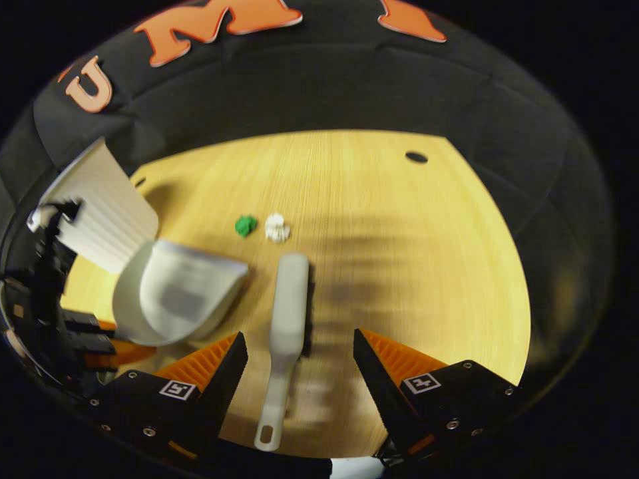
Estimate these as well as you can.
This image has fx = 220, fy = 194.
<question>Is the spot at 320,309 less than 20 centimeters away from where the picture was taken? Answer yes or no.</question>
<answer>No.</answer>
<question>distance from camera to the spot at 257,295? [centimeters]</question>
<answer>Approx. 25.1 centimeters.</answer>
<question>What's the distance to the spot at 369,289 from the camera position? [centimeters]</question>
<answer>Approx. 25.2 centimeters.</answer>
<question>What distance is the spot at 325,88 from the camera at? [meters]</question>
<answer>Approx. 0.351 meters.</answer>
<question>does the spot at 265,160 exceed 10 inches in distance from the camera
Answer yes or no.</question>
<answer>Yes.</answer>
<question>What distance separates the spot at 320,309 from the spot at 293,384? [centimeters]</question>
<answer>Approx. 10.9 centimeters.</answer>
